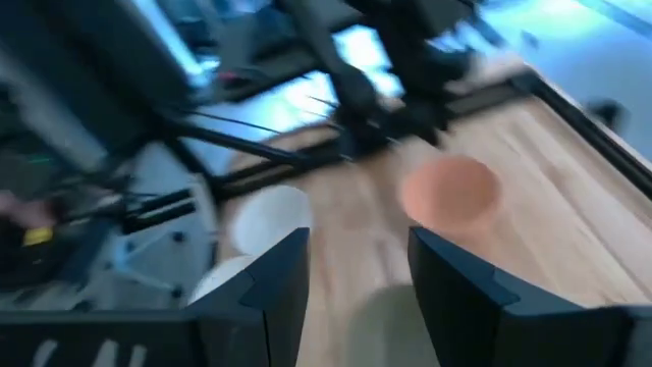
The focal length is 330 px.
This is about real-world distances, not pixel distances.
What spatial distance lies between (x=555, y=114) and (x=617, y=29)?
231.4cm

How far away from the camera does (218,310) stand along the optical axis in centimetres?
5.8

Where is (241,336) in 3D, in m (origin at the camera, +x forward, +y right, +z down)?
(0.048, -0.013, 0.022)

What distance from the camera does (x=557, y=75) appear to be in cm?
210.8

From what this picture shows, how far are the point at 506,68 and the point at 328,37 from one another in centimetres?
42.4

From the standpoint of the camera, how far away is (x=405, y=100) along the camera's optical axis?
46.4 centimetres

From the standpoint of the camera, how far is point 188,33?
3.070m

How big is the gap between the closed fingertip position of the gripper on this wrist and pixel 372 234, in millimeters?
501

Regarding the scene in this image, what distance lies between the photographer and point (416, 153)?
695 mm

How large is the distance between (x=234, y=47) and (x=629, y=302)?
4.123 feet

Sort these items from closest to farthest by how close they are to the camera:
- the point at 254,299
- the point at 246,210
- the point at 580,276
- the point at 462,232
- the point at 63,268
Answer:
1. the point at 254,299
2. the point at 580,276
3. the point at 462,232
4. the point at 246,210
5. the point at 63,268

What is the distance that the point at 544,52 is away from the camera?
2.284m

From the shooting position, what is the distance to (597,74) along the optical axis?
201.1cm

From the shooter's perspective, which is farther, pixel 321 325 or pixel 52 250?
pixel 52 250

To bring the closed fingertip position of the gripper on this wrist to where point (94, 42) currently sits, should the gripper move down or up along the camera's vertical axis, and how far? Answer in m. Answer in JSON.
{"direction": "up", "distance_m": 0.229}

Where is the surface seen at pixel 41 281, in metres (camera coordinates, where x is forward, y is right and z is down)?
(1.269, -1.123, 0.378)

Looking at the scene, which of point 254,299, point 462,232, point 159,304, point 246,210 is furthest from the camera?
point 159,304

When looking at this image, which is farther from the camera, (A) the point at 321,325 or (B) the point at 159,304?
(B) the point at 159,304

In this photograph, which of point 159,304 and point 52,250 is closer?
point 52,250

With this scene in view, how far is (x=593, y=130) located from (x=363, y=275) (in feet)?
1.579

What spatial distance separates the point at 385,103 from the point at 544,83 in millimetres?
339

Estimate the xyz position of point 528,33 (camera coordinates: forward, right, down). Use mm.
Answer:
(2464, 1471, -1130)

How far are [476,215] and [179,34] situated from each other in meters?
3.336

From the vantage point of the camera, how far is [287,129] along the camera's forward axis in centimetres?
89.2

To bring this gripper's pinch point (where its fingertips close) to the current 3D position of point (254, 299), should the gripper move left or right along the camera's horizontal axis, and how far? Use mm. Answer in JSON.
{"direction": "left", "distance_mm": 25}

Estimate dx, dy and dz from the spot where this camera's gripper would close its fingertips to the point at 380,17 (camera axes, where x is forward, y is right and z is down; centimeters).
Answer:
(30.1, 5.0, -22.5)

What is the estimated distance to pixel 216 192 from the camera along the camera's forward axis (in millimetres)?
772
